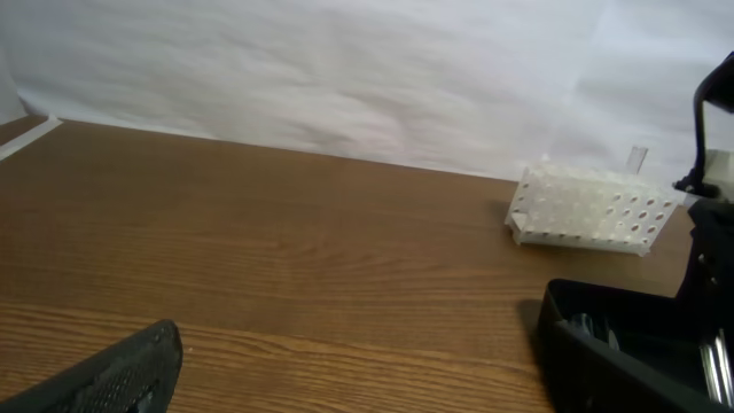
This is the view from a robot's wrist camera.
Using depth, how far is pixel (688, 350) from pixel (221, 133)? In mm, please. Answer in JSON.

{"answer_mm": 662}

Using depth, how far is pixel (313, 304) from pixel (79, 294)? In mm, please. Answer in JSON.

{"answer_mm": 202}

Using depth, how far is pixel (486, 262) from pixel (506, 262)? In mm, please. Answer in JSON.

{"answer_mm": 25}

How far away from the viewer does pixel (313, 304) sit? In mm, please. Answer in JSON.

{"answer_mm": 342}

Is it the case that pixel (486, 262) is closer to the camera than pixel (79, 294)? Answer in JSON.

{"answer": false}

